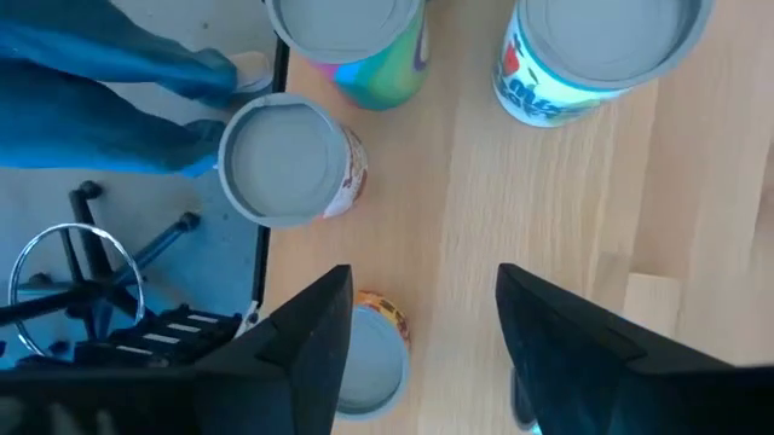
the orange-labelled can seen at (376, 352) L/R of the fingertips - left
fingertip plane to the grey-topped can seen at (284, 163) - 9.2 cm
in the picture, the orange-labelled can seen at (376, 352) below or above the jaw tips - below
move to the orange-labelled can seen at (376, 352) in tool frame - 1.7 cm to the left, then 8.8 cm down, then 7.9 cm forward
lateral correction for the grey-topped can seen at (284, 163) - left
